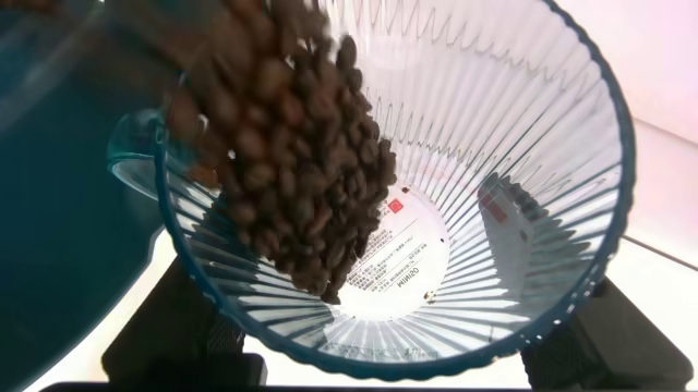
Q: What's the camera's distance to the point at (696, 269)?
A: 26.1 cm
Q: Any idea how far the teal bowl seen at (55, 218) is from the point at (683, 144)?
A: 40.7 cm
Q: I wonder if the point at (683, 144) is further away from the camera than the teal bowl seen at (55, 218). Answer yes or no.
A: yes
